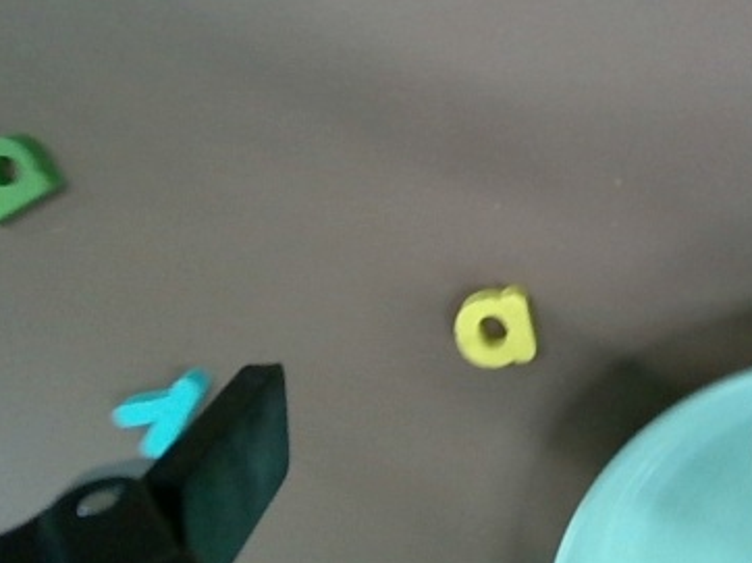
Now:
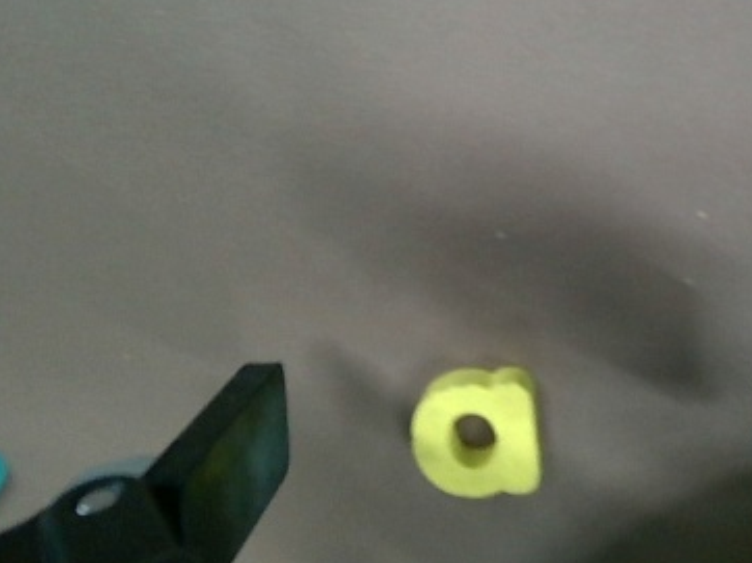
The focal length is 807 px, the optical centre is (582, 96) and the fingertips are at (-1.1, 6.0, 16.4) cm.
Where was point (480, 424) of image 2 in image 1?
[496, 323]
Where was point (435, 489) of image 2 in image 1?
[470, 363]
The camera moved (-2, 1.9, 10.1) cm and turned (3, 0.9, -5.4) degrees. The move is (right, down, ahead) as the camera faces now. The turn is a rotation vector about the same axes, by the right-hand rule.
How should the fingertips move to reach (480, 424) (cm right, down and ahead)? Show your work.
In image 1: (496, 323)
Lens distortion: small
With the camera's turn undone = (496, 323) rotated by (-3, -0.9, 5.4) degrees = (458, 360)
Disparity in y = 360 - 424 = -64 px
Pixels from centre = 360 - 96 = 264 px
Depth = (focal length × move down - pixels from centre × move ahead) / disparity = (807 × 1.9 - 264 × 10.1) / (-64) = (1533.3 - 2666.4) / (-64) = -1133.1 / (-64) = 17.7 cm
Right of the camera = (x - centre x) × depth / focal length = (480 - 582) × 17.7 / 807 = -2.2 cm
Down from the camera = (y - centre y) × depth / focal length = (424 - 96) × 17.7 / 807 = 7.2 cm
Offset = (right, down, depth) - fingertips = (-2.2, 7.2, 17.7) - (-1.1, 6.0, 16.4) = (-1.1, 1.2, 1.3) cm
Between the fingers? maybe
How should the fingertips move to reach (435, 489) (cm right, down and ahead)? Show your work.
In image 1: (470, 363)
Lens distortion: small
With the camera's turn undone = (470, 363) rotated by (-3, -0.9, 5.4) degrees = (428, 399)
Disparity in y = 399 - 489 = -90 px
Pixels from centre = 399 - 96 = 303 px
Depth = (focal length × move down - pixels from centre × move ahead) / disparity = (807 × 1.9 - 303 × 10.1) / (-90) = (1533.3 - 3060.3) / (-90) = -1527 / (-90) = 17.0 cm
Right of the camera = (x - centre x) × depth / focal length = (435 - 582) × 17.0 / 807 = -3.1 cm
Down from the camera = (y - centre y) × depth / focal length = (489 - 96) × 17.0 / 807 = 8.3 cm
Offset = (right, down, depth) - fingertips = (-3.1, 8.3, 17.0) - (-1.1, 6.0, 16.4) = (-2.0, 2.3, 0.6) cm
Between the fingers? no
